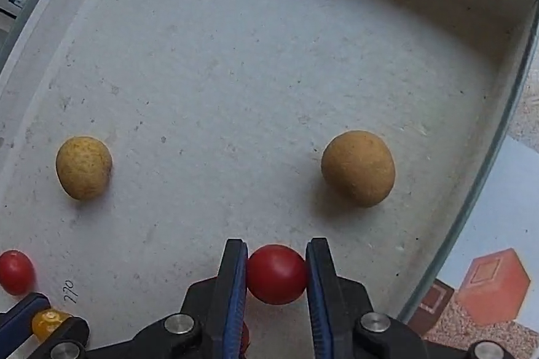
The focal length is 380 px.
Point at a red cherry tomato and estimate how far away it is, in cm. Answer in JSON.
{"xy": [275, 270], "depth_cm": 11.4}
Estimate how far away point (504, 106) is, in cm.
10.3
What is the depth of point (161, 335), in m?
0.071
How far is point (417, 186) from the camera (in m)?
0.133
